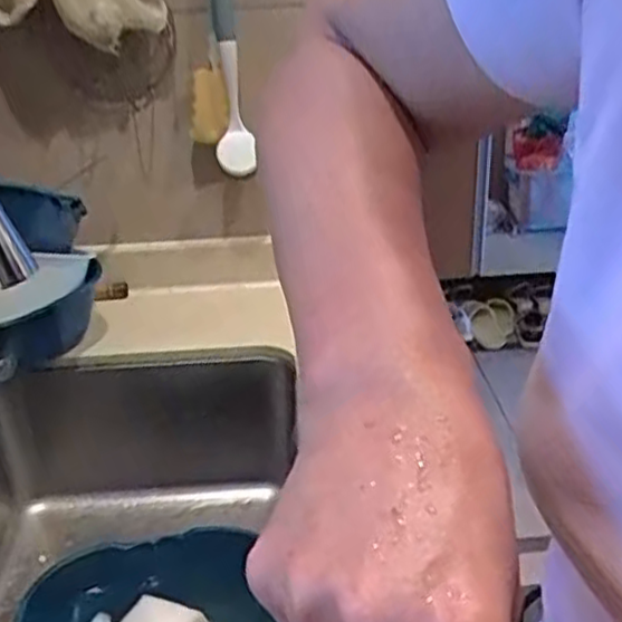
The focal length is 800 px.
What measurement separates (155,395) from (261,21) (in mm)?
462

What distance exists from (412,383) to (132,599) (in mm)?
611

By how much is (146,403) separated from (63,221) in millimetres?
247

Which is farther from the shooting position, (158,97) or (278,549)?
(158,97)

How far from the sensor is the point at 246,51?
3.045 ft

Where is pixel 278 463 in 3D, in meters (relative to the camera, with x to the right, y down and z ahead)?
(-0.040, 0.188, 0.977)

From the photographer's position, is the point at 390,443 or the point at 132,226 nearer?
the point at 390,443

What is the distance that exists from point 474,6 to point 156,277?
800mm

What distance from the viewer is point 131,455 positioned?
1.036m

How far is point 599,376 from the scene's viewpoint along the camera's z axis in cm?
26.3

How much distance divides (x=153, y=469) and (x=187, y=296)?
0.783ft

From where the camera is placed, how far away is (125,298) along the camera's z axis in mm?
1034

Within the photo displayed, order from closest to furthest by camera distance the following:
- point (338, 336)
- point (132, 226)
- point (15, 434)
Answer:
point (338, 336) → point (15, 434) → point (132, 226)

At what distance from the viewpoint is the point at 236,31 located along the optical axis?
2.990 ft

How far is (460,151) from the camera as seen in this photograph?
35.3 cm

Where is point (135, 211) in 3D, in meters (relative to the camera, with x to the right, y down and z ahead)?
(-0.219, -0.123, 1.011)

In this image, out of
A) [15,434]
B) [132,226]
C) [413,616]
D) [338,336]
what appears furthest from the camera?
[132,226]

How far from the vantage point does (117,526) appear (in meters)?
0.948

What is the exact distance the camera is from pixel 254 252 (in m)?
1.066

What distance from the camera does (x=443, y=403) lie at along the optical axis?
0.769 feet

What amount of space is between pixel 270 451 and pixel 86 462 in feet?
0.772

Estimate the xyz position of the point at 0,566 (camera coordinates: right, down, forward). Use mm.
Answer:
(-337, 278, 854)

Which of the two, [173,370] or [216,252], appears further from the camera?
[216,252]
